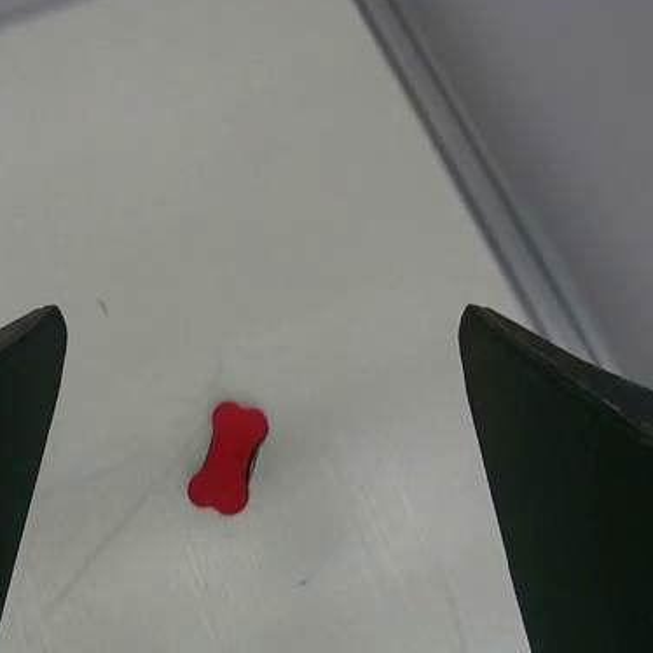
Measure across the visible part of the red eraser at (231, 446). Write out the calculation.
Real size ~ 6.9 cm
Edges: (214, 507), (243, 407)
Size in the image = sqrt((243 - 214)**2 + (507 - 407)**2) = 104 px
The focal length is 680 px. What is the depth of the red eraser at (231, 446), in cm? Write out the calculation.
Distance from the camera = focal length * real size / size in the image = 680 * 6.9 / 104 = 45.1 cm
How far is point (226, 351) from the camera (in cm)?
51.2
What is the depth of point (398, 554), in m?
0.453
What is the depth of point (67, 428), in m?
0.495
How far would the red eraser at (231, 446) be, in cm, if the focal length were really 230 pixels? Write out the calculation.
Distance from the camera = focal length * real size / size in the image = 230 * 6.9 / 104 = 15.3 cm
